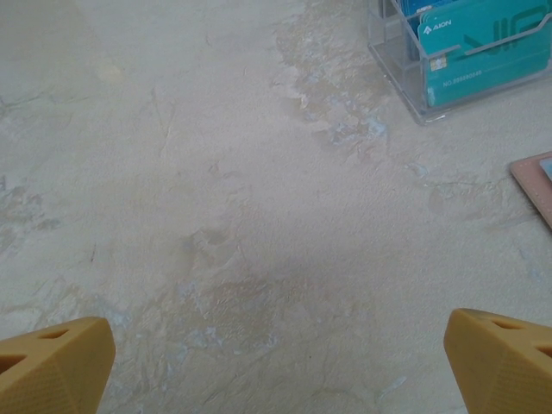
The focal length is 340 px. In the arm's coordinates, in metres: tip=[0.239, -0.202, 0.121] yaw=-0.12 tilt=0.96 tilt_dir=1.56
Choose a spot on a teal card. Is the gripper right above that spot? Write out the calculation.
Teal card: pixel (468, 25)
Where the gripper would land: (303, 358)
Error right in the picture ≈ 0.118 m
Error up in the picture ≈ 0.193 m
Picture right, in the arm's axes = (cos(yaw), sin(yaw)) = (cos(-0.12), sin(-0.12)) = (0.993, -0.120)
Picture up, in the arm's axes = (-sin(yaw), cos(yaw)) = (0.120, 0.993)
Move = error right × picture right + error up × picture up = 0.118 × (0.993, -0.120) + 0.193 × (0.120, 0.993) = (0.140, 0.177) m
New position = tip + move = (0.239, -0.202) + (0.140, 0.177) = (0.379, -0.025) m
Length of the move = √(0.140² + 0.177²) = 0.226 m
Lined up (within 0.02 m)? 0.226 ≥ 0.02, so no
